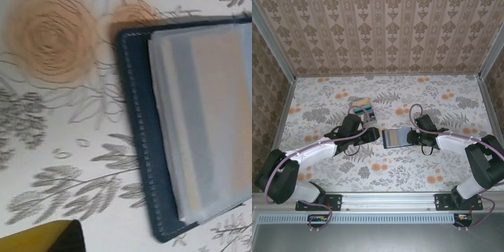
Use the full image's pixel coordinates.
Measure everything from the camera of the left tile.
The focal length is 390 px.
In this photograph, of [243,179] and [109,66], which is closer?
[109,66]

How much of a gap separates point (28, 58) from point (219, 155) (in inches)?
4.15

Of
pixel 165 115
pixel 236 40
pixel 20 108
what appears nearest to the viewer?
pixel 20 108

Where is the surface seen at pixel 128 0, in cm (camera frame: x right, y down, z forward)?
(0.1, -6.2, 18.8)

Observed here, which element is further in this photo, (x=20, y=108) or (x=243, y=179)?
(x=243, y=179)

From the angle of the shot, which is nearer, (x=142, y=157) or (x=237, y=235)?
(x=142, y=157)

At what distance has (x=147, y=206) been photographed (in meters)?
0.19

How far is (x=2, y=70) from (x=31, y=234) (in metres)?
0.09

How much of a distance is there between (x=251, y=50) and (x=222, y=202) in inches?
3.44

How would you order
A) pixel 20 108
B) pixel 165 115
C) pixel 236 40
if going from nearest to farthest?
pixel 20 108, pixel 165 115, pixel 236 40

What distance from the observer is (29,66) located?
6.50 inches

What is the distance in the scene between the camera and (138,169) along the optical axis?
188 mm

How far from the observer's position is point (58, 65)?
0.561 feet

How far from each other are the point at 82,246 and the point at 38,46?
97 mm

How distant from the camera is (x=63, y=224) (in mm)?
91

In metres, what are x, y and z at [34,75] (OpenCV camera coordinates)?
(-0.037, -0.021, 0.166)

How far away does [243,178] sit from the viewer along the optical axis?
0.686 ft

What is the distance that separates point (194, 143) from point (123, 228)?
0.172 feet

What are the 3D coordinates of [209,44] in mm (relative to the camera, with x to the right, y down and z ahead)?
(44, -43, 199)

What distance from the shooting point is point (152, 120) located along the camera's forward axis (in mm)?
183

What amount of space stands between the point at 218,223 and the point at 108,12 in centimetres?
12.6

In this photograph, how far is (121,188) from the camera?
0.18m

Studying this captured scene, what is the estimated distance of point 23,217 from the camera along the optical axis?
6.43 inches
